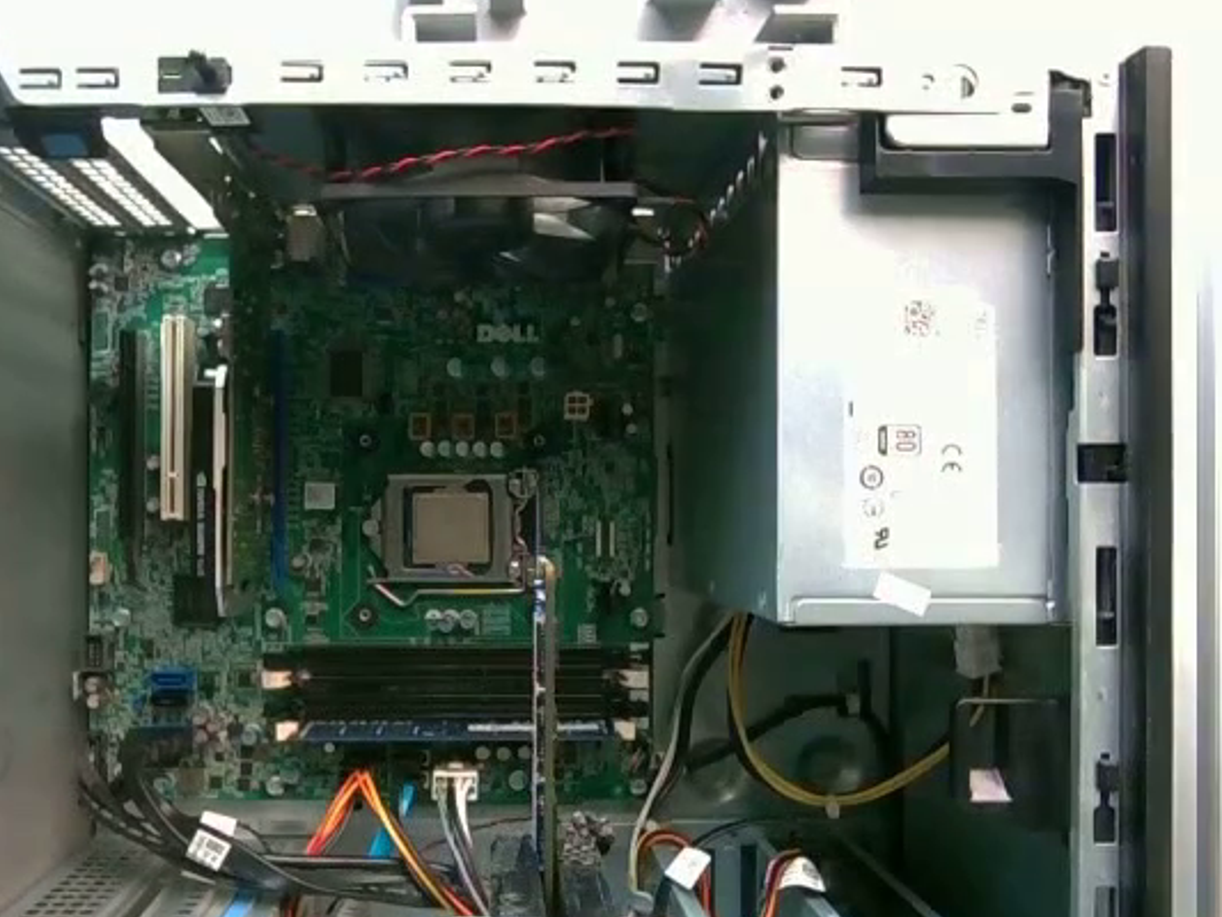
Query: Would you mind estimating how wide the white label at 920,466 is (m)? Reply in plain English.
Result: The white label at 920,466 has a width of 0.043 m.
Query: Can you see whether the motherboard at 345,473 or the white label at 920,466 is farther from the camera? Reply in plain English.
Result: Ranking the motherboard at 345,473 and the white label at 920,466 by depth, the farther comes out as the motherboard.
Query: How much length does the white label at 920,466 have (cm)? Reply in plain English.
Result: The longest side of the white label at 920,466 is approximately 7.7 cm.
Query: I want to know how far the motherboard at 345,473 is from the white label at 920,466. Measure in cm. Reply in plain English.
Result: The 3D distance between the motherboard at 345,473 and the white label at 920,466 comes to 22.9 cm.
